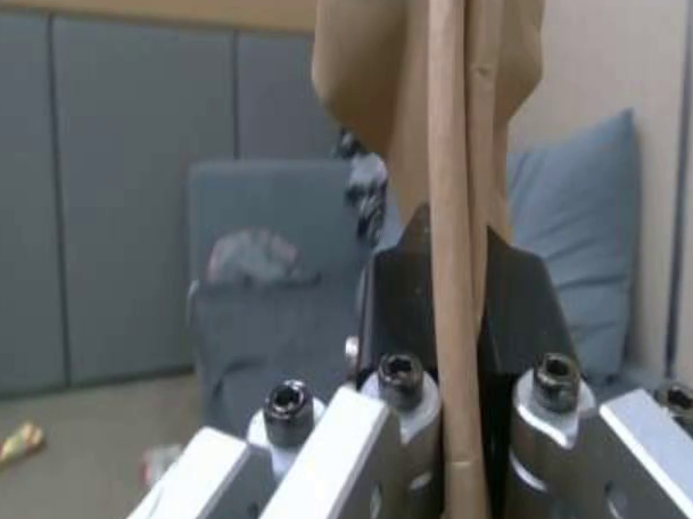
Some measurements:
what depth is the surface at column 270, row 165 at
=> It's roughly 1833 millimeters from the lens.
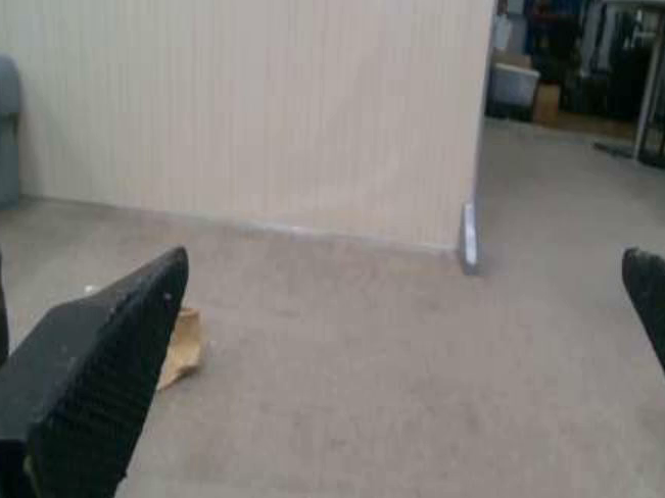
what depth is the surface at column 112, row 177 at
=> It's roughly 1408 millimeters from the lens.
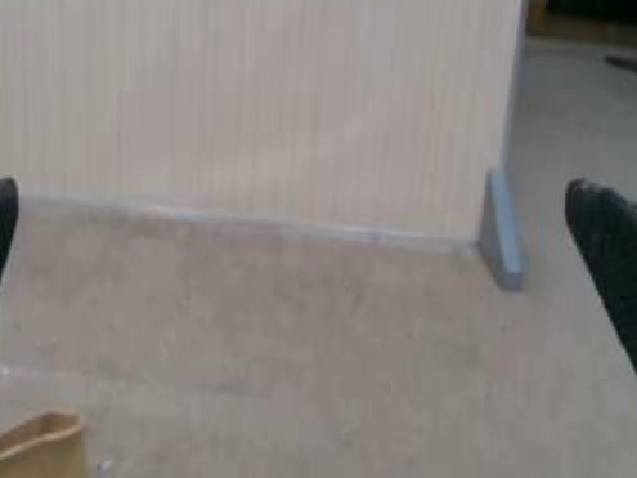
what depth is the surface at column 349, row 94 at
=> It's roughly 1058 millimeters from the lens.
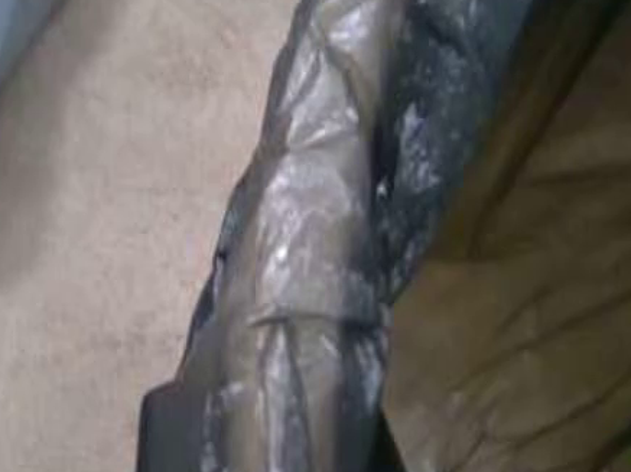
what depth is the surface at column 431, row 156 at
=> It's roughly 156 millimeters from the lens.
